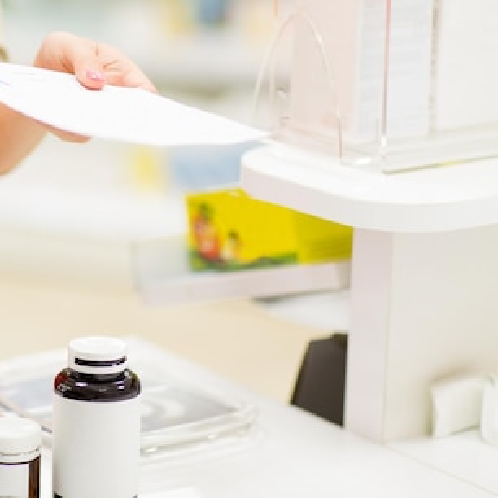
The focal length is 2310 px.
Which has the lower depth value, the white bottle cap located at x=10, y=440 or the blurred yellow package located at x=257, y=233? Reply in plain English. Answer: Looks like the white bottle cap.
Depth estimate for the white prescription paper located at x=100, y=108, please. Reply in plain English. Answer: It's 1.48 meters away.
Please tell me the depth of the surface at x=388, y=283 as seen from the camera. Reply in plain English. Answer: It's 1.65 meters away.
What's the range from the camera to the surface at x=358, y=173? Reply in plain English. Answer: Roughly 1.63 meters.
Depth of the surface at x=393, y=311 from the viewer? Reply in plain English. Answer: It's roughly 1.65 meters from the lens.
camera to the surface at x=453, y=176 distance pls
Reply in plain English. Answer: I'd say 1.63 meters.
